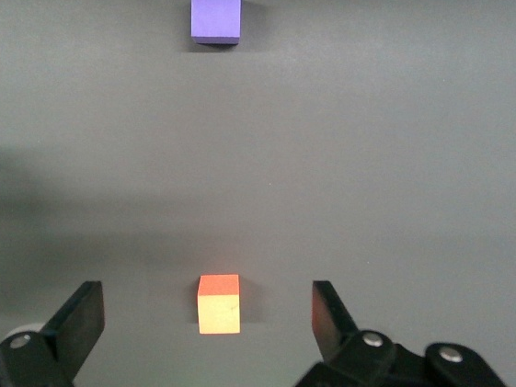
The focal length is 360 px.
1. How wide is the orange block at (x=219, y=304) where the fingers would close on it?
6.1 cm
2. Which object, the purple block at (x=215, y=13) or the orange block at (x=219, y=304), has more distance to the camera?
the orange block
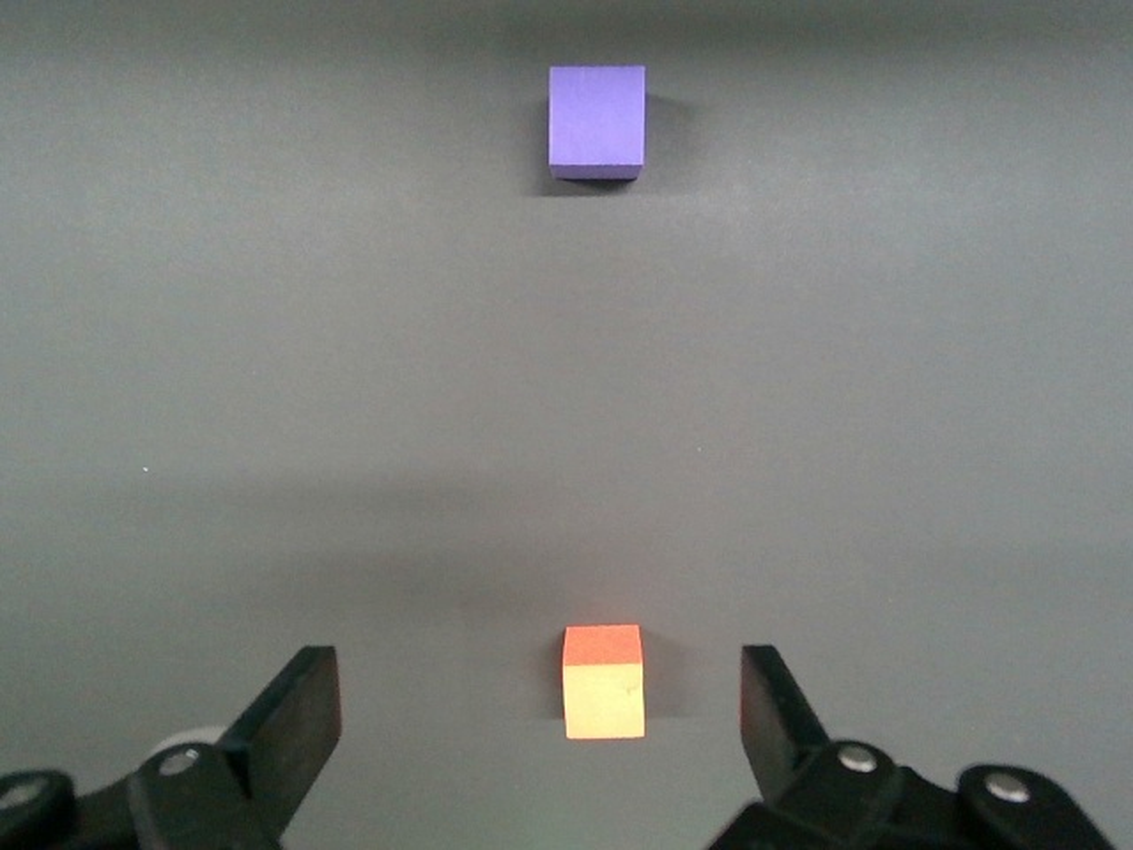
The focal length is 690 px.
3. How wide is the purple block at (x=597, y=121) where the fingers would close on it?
6.2 cm
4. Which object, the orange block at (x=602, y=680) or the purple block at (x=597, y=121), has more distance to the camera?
the orange block
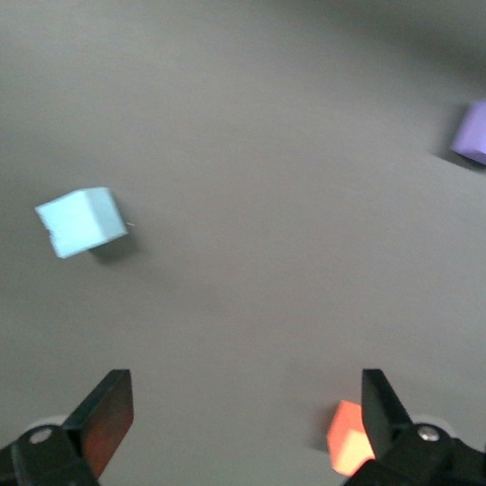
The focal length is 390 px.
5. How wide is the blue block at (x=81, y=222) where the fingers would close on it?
8.3 cm
